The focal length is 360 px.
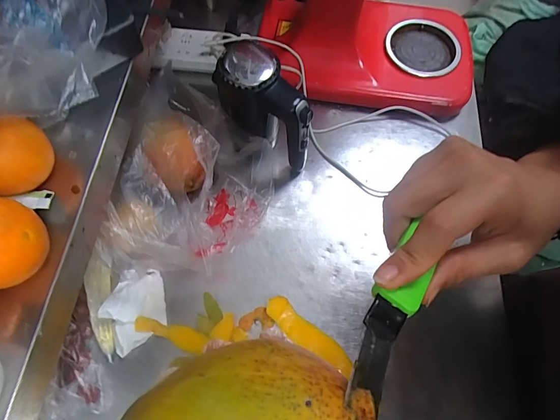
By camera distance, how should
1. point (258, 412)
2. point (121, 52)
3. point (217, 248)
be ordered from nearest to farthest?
point (258, 412), point (121, 52), point (217, 248)

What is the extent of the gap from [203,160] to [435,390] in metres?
0.412

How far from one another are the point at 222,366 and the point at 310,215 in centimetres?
39.7

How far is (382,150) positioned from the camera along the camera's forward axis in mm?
612

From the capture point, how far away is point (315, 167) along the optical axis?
1.909ft

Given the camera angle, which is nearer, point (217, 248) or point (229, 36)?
point (217, 248)

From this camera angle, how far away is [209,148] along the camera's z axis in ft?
1.331

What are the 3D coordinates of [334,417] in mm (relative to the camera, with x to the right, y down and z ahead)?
(24, 91, 157)

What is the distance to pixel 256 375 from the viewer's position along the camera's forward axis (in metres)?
0.164

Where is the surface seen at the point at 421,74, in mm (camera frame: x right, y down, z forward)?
(243, -233, 615)

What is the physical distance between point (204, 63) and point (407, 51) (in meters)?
0.355

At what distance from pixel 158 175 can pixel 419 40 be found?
1.722 feet

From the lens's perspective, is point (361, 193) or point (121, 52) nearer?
point (121, 52)

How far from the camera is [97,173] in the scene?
34.2cm

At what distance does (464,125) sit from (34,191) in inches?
24.87

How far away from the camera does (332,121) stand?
62.2cm

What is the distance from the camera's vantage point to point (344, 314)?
0.501 m

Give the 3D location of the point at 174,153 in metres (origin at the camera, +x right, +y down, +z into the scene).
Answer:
(-0.116, -0.062, 0.394)

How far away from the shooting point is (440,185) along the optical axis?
22.7 cm

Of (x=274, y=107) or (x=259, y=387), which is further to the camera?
(x=274, y=107)

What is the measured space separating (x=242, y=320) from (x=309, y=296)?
9.9 cm

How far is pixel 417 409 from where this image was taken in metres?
0.462

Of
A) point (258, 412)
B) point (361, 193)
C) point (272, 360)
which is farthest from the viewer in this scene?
point (361, 193)
